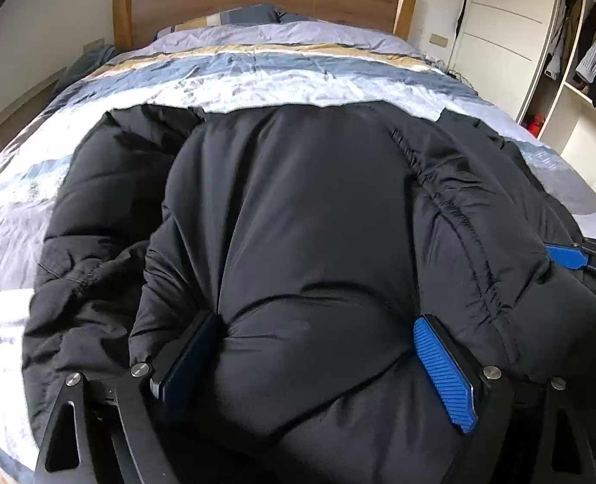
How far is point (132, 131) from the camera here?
15.9 cm

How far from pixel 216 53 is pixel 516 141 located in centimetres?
99.1

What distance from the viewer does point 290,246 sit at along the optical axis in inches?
4.19

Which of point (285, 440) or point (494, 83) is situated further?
point (494, 83)

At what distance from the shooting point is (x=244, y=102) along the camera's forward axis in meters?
0.40

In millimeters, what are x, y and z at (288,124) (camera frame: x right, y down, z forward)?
(-6, -68, 143)

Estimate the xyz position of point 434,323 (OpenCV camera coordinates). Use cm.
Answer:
(5.2, 3.2, 9.0)

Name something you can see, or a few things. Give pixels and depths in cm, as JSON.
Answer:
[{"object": "black puffer jacket", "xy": [302, 218], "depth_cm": 11.1}, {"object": "bed", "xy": [268, 76], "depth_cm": 52.6}]

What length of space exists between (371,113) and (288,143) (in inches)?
2.49

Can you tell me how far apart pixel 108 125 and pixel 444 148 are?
241 millimetres

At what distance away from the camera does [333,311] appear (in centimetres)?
9.5

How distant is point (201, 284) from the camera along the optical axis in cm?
11.6

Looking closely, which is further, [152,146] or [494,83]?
[494,83]

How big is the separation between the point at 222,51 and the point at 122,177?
3.149ft

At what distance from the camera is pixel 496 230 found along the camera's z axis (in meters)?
0.10

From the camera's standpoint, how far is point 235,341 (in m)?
0.10

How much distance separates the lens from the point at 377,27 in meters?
1.20

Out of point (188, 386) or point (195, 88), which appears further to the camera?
point (195, 88)
